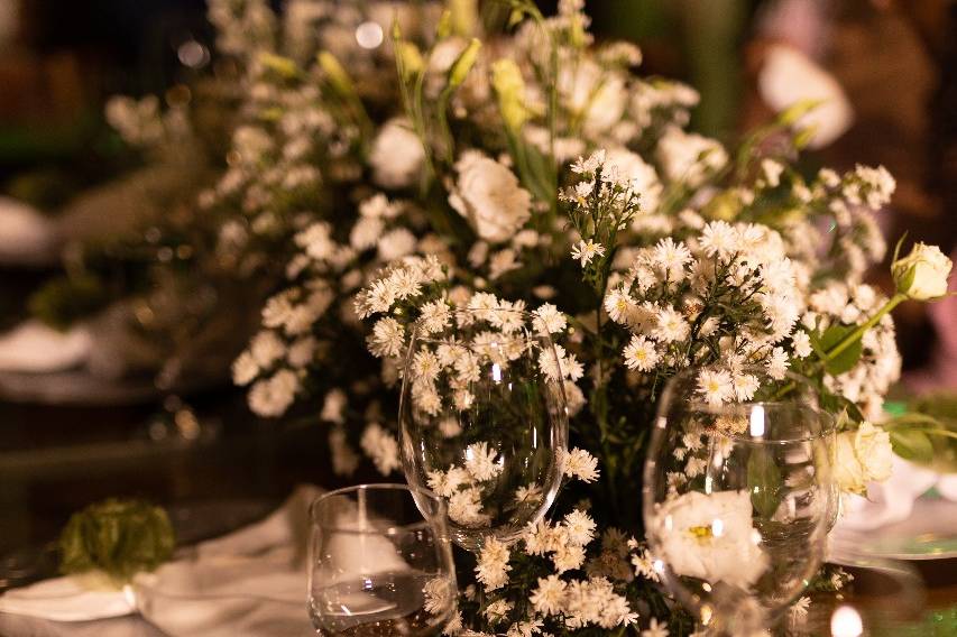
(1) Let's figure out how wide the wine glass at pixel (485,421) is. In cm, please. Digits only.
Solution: 8.4
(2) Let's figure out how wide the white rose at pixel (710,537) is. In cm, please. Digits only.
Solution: 5.7
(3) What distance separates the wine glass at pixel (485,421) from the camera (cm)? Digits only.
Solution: 82.0
